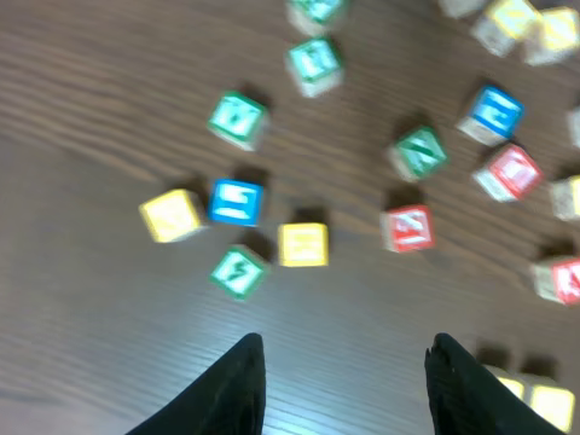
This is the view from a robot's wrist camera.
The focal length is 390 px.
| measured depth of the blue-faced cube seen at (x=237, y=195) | 282 millimeters. |
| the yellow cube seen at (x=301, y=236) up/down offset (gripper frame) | 65 millimeters down. |
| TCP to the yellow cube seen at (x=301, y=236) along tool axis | 178 millimeters. |
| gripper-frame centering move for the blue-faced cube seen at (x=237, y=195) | 76 millimeters to the left, 37 millimeters down. |
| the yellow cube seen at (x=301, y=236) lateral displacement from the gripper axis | 30 millimeters to the left. |
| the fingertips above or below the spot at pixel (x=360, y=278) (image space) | Below. |
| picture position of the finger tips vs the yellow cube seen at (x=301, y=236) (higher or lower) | Lower. |
